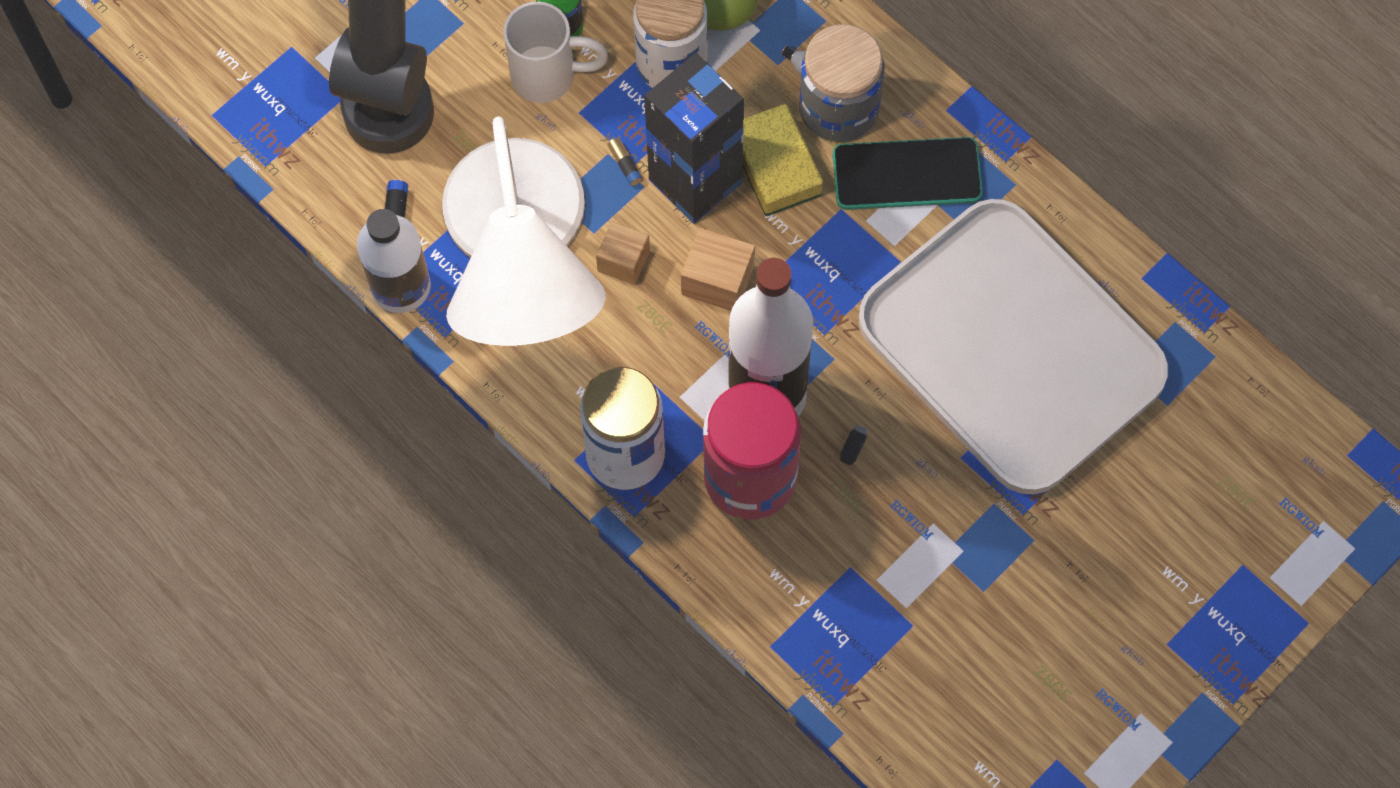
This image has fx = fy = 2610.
The straight-line distance between the sponge at (778,161) and the battery at (624,161) is 0.16 meters.
The distance between the lens and the sponge at (778,161) is 2.59 meters.
The battery at (624,161) sits 2.61 meters from the camera.
Of the box at (694,137) and the surface at (503,545), the one sitting further away is the surface at (503,545).
